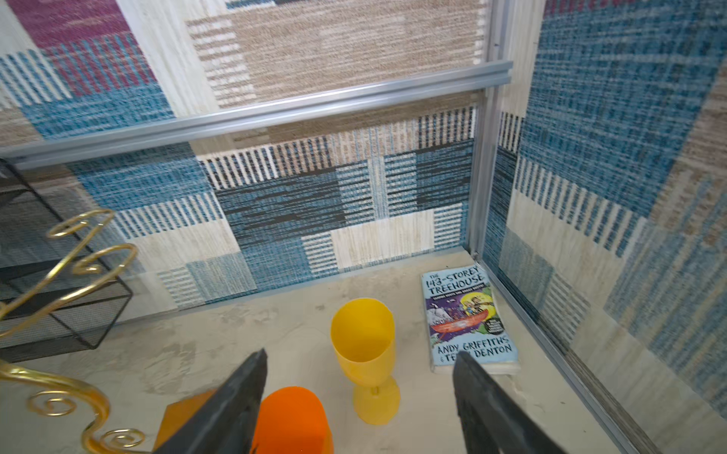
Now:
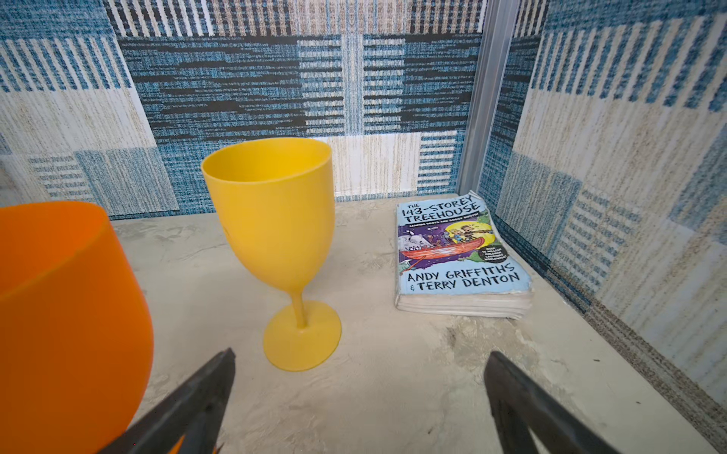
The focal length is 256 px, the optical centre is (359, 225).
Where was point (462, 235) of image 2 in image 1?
[473, 307]
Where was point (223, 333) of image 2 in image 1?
[327, 400]
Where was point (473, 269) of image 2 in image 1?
[481, 341]
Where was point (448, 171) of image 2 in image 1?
[458, 231]
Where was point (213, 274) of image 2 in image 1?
[305, 353]
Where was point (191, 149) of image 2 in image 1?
[264, 248]
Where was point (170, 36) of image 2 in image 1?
[249, 183]
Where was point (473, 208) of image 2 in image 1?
[479, 279]
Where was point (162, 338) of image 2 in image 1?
hidden
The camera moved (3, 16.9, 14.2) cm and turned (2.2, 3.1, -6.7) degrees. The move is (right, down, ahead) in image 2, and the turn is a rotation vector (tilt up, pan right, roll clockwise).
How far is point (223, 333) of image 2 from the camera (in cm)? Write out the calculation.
In image 1: (327, 400)
Lens distortion: small, but non-square pixels can throw off triangulation
Depth ≈ 25.3 cm
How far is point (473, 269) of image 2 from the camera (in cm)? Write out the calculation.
In image 1: (481, 341)
Lens distortion: small, but non-square pixels can throw off triangulation
Depth ≈ 27.8 cm
